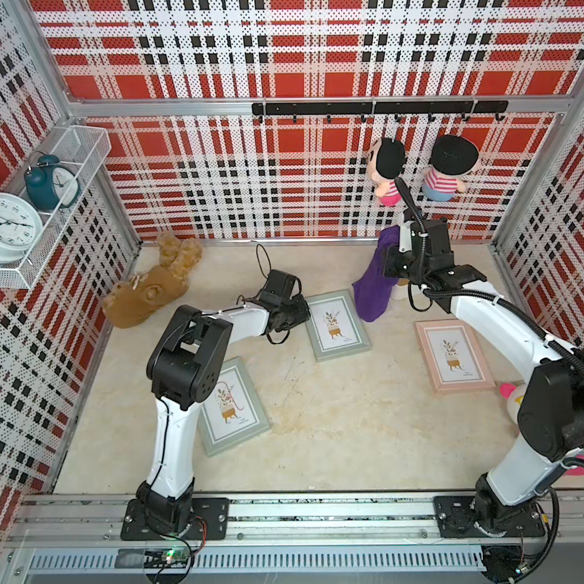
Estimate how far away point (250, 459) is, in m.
0.826
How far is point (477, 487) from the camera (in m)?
0.690
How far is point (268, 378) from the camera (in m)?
0.945
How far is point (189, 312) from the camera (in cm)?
60.2
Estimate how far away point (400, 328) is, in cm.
102.2
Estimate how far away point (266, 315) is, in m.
0.763
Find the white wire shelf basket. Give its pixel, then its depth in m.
(83, 149), 0.921 m
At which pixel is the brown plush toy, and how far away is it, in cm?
(129, 301), 98.8 cm
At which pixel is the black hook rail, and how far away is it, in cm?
(463, 108), 90.1 cm
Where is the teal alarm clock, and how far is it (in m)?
(51, 185), 0.721 m
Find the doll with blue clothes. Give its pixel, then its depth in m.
(451, 156), 0.939 m
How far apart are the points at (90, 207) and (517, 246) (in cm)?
125.5
